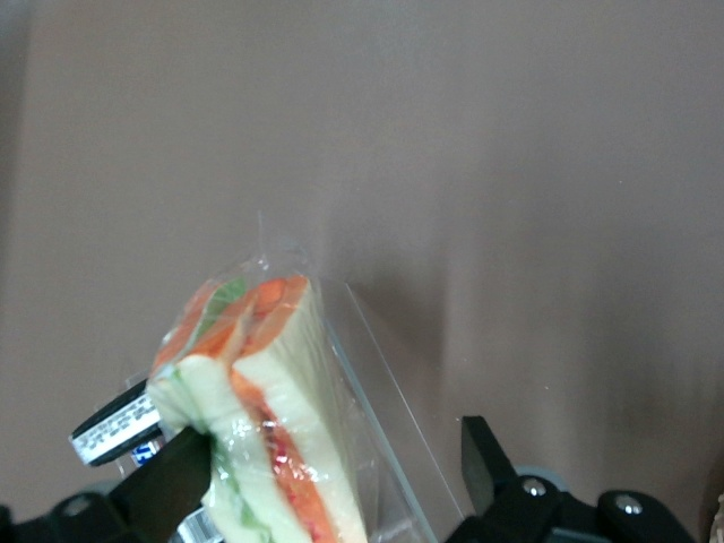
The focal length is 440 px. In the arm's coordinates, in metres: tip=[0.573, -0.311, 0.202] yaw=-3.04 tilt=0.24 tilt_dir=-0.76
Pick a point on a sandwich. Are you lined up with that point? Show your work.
Sandwich: at (266, 420)
Spot straight below the gripper: (339, 421)
Error right in the image ~ -0.016 m
Error up in the image ~ 0.008 m
Image right, in the arm's axes = (cos(yaw), sin(yaw)) = (cos(-3.04), sin(-3.04)) = (-0.995, -0.101)
Image up, in the arm's axes = (-sin(yaw), cos(yaw)) = (0.101, -0.995)
Move = error right * image right + error up * image up = -0.016 * (-0.995, -0.101) + 0.008 * (0.101, -0.995) = (0.017, -0.006) m
New position = tip + move = (0.573, -0.311) + (0.017, -0.006) = (0.590, -0.317) m
Length of the move = sqrt(0.017**2 + (-0.006)**2) = 0.018 m
Lined up (within 0.02 m)? 0.018 < 0.02, so yes
